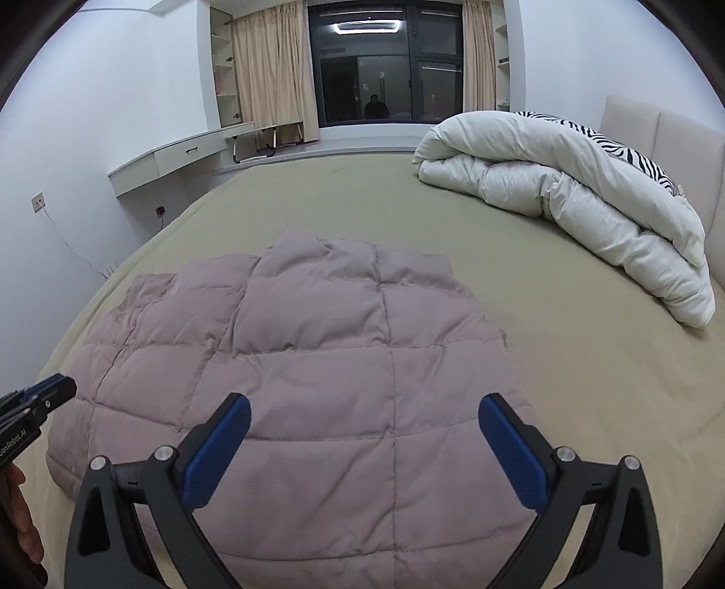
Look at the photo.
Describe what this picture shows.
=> A gripper with blue-padded fingers is held over a pale pinkish-purple quilted duvet spread on a large bed, with a bundled white duvet to the right and a dark window with beige curtains behind.
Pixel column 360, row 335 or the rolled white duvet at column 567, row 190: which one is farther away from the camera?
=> rolled white duvet at column 567, row 190
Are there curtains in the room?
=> Yes, beige ones.
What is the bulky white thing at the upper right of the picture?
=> A folded white duvet.
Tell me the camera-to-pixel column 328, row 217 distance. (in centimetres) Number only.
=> 53.0
